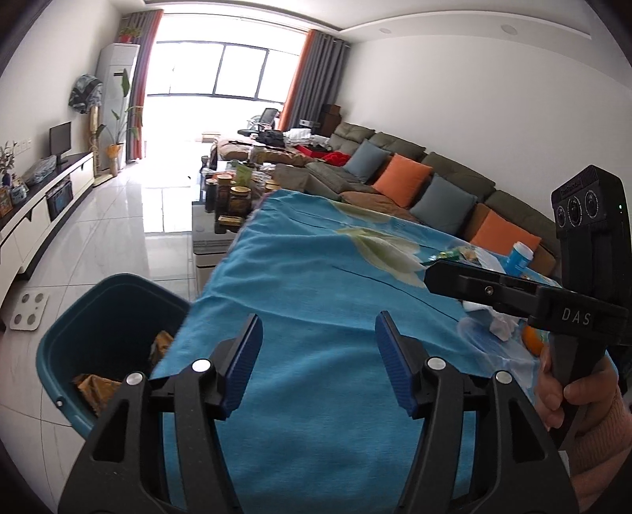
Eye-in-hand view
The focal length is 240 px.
> How far does the camera sit from the blue cup at 519,257? A rough figure will do. Answer in a sentence.
Its depth is about 42cm.
> camera-to-grey sofa at 403,144 minus camera-to-point 405,199? A rough figure will do. Tell me briefly.
Roughly 29cm farther from the camera.
> Which is closer: point 142,193, the blue flowered cloth at 316,276? Tell me briefly.
Looks like the blue flowered cloth at 316,276.
> So how far away from us is point 410,408 in this picture? A rough figure will do. Tell me briefly.
About 6cm from the camera.
> which one is more distant point 313,78 or point 501,188
Tell me briefly.
Point 313,78, by depth.
> How do point 181,244 and point 252,390 compare, which is closer to the camera? Answer in a sentence.
The closer one is point 252,390.
